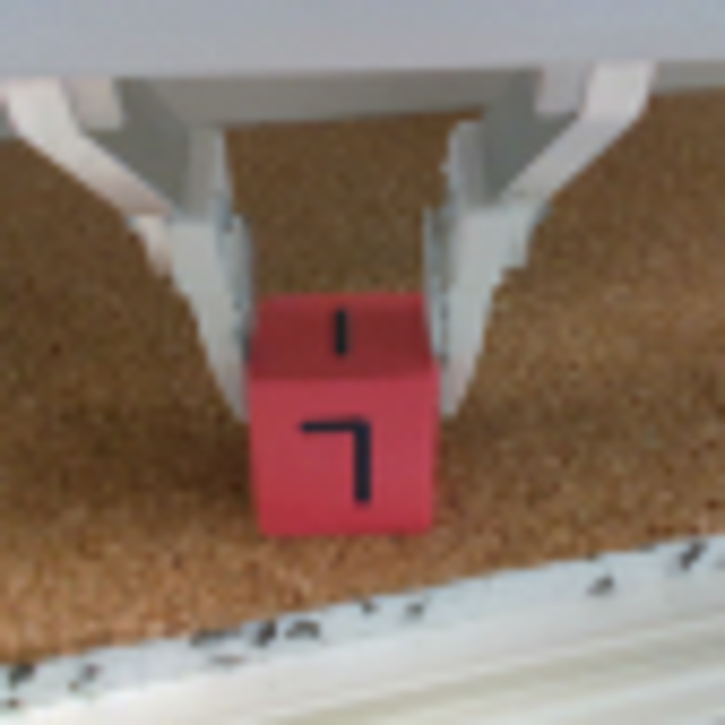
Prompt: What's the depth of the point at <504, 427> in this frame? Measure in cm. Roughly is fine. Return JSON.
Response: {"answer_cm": 20}

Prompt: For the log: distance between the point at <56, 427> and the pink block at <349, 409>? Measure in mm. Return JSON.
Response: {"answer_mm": 75}

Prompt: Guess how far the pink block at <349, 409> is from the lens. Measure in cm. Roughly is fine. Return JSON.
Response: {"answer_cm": 17}

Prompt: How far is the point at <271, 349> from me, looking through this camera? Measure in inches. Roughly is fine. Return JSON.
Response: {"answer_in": 7}

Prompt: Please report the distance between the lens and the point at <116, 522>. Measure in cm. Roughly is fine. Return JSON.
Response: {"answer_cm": 18}

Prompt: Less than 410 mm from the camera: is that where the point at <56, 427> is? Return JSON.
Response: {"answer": true}

